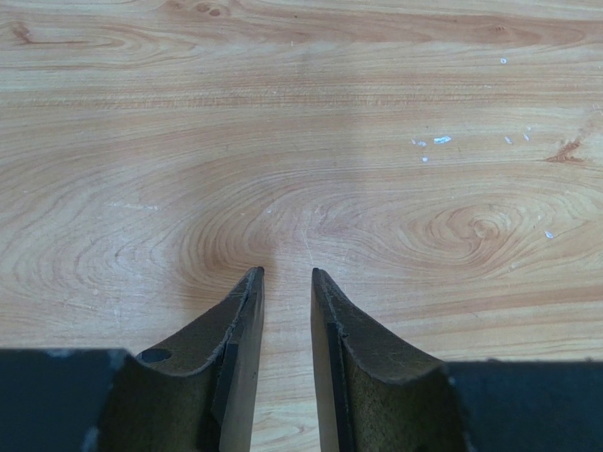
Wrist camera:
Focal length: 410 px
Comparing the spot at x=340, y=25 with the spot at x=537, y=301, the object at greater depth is the spot at x=537, y=301.
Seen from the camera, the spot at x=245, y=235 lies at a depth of 18 cm.
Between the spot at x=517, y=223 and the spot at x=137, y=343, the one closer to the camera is the spot at x=137, y=343.
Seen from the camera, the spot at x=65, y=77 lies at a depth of 16 cm.
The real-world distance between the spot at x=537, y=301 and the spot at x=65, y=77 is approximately 25 cm.
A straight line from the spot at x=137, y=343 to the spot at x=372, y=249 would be 11 cm long.
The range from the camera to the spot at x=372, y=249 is 19 cm.
